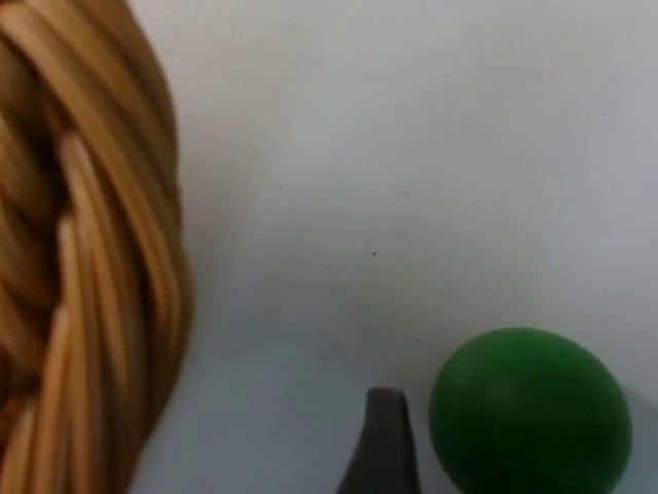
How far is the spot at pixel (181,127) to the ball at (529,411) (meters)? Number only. 0.121
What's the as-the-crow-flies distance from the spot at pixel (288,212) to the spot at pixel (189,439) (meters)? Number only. 0.072
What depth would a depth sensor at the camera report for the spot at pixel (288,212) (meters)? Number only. 0.180
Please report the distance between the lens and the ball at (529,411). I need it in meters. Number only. 0.137
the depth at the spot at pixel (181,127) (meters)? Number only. 0.183
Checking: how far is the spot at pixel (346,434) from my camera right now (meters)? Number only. 0.178
